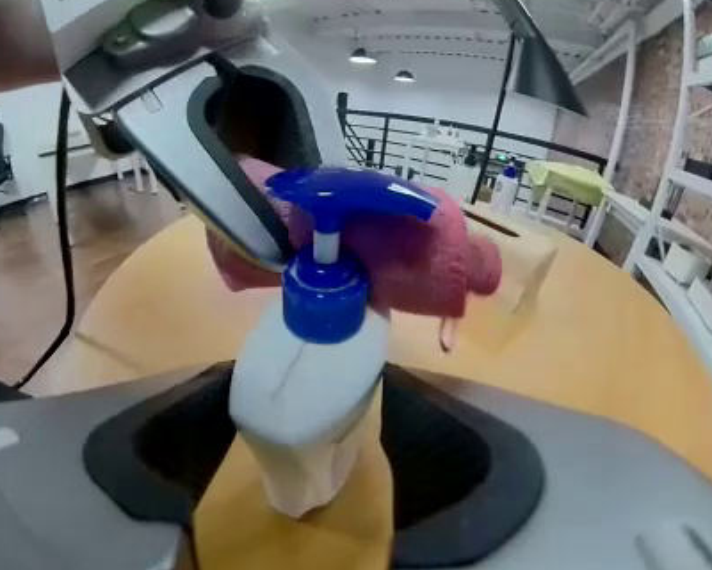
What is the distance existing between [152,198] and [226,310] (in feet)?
9.825

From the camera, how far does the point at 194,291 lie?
302mm

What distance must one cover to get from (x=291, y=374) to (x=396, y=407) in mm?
36

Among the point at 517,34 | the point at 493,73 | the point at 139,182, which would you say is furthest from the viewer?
the point at 493,73

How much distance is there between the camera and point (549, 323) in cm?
34.5

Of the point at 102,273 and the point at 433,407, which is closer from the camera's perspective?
the point at 433,407

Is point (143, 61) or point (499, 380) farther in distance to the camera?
point (499, 380)

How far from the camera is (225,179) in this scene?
0.090m

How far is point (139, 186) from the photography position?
95.18 inches

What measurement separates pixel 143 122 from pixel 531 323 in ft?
1.417

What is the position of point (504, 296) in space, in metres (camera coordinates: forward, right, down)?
(0.346, 0.196, 0.020)

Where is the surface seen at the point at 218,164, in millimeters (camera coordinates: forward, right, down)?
(89, -53, -46)

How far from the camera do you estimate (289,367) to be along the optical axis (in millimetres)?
81

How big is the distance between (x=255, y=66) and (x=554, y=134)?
221.16 inches

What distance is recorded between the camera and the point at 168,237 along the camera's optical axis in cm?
39.2

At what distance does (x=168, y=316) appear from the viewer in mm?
263

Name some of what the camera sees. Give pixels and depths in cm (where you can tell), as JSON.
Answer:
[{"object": "tabletop", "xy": [600, 341]}, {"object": "white blue-pumped soap dispenser", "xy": [303, 385], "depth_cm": 7.9}]

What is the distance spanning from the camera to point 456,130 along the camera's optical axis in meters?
2.407
